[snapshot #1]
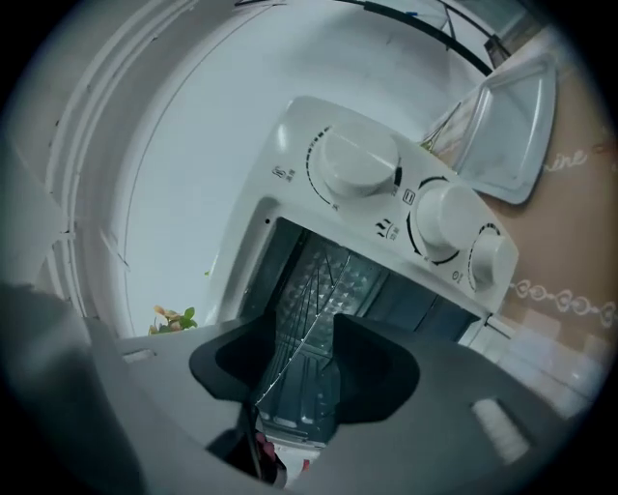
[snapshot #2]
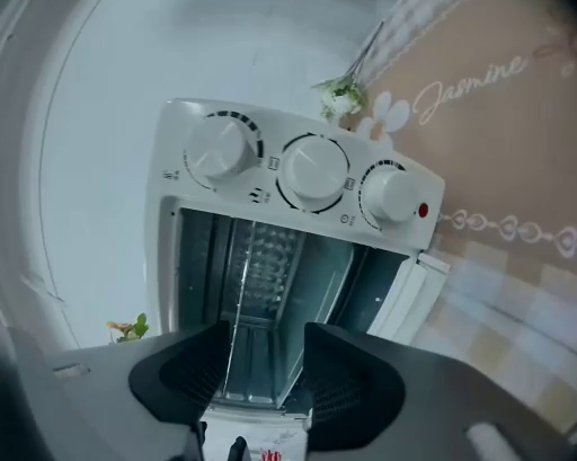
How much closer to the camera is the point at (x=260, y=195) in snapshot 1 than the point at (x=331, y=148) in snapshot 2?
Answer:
0.026 m
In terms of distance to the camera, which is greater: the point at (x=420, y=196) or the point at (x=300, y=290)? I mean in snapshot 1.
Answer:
the point at (x=300, y=290)
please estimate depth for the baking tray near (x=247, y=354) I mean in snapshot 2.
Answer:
0.307 m
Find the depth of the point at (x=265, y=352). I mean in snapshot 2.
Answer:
0.326 m
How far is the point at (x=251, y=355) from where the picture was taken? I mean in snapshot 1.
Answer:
0.066 m
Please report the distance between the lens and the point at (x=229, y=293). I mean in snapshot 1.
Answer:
0.086 m
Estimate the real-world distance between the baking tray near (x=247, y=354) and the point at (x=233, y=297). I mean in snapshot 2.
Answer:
0.140 m
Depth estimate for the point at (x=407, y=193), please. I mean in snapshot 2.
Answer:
0.111 m
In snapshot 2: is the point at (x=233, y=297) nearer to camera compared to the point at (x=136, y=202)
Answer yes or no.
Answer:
yes
